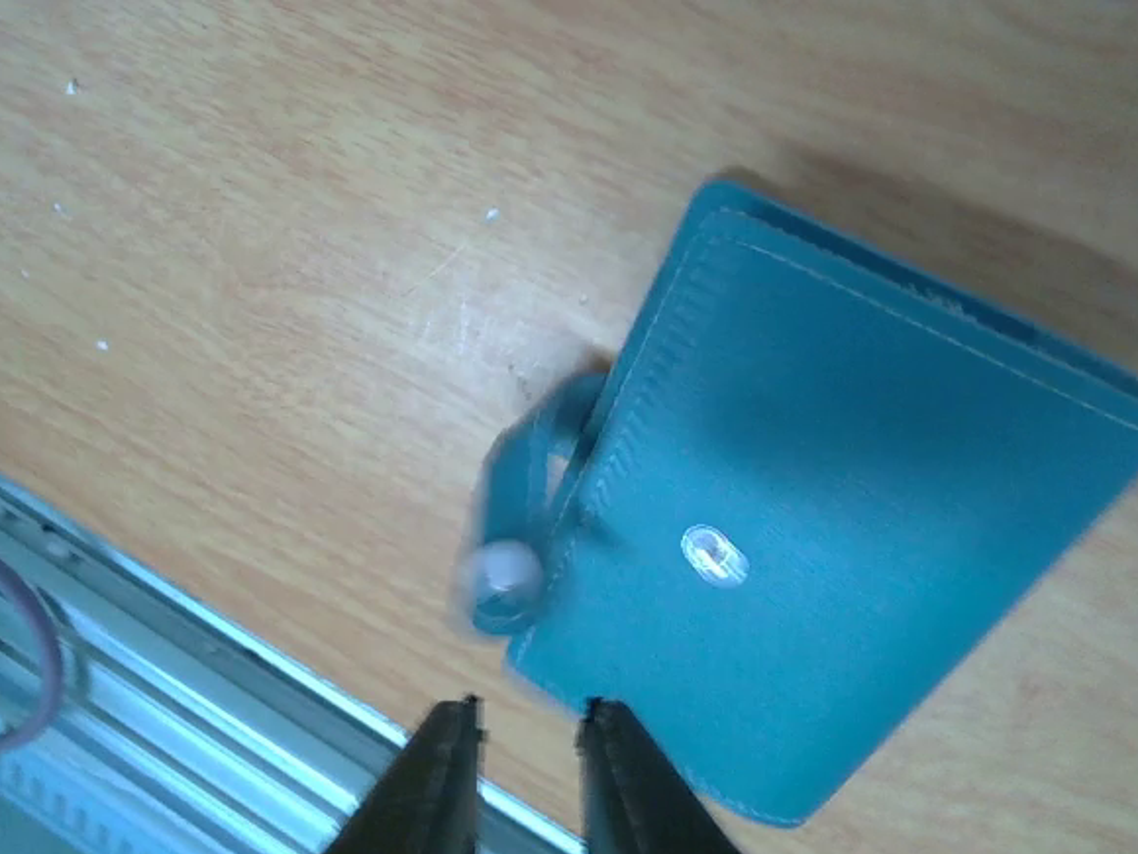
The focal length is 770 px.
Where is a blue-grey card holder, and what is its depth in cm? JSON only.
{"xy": [830, 456], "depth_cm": 11.9}
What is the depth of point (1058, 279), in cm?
11.7
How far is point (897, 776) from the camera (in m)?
0.164
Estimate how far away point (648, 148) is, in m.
0.131
